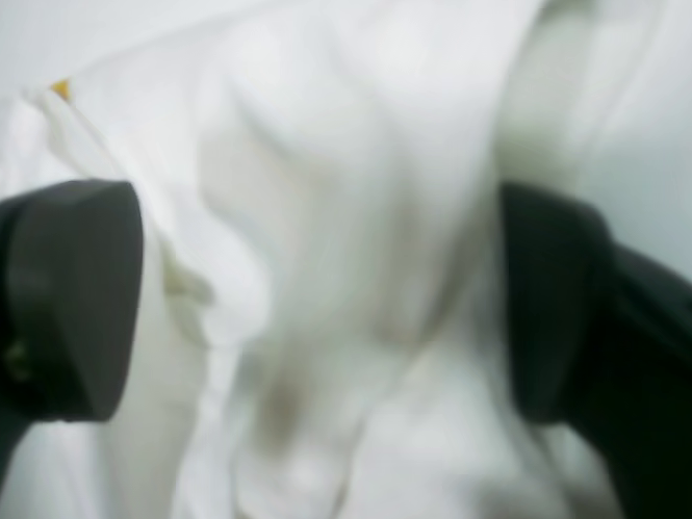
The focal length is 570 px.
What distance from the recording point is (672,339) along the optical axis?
6.6 centimetres

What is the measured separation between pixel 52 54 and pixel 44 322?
8.33 inches

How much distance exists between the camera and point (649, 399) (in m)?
0.069

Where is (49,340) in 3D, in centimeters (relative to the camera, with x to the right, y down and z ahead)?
(-4.0, 1.1, 7.4)

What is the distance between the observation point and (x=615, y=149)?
11.5 cm

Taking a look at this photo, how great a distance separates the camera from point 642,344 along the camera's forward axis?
0.069m

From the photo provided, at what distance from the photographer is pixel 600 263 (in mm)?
75

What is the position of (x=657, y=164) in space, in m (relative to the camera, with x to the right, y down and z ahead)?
(0.058, -0.018, 0.111)

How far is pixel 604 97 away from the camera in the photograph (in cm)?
11.5

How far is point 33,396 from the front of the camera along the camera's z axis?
78 mm

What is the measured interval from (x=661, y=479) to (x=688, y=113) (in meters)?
0.070

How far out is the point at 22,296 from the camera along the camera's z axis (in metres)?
0.071

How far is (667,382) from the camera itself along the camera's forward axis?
0.067m

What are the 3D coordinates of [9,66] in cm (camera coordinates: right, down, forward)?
(-16.1, -9.3, 26.2)
